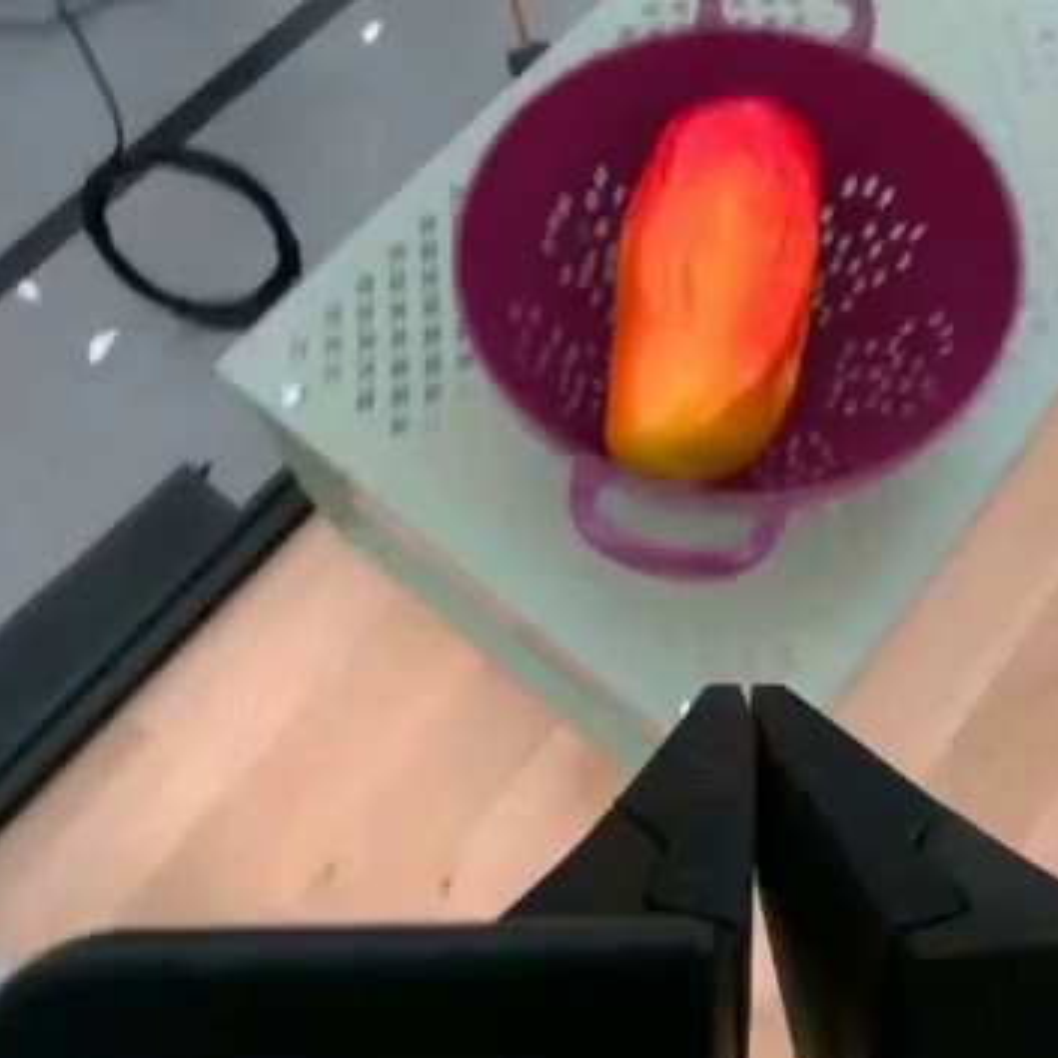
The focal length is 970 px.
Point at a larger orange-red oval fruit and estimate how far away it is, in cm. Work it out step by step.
Pixel: (723, 208)
Opposite edges: (619, 277), (810, 298)
Apparent size = sqrt((810 - 619)^2 + (298 - 277)^2) = 192 px
True size ≈ 5.4 cm
Depth = focal length * true size / apparent size = 970 * 5.4 / 192 = 27.3 cm
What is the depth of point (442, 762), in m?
0.432
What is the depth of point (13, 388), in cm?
142.7
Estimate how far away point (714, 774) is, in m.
0.082
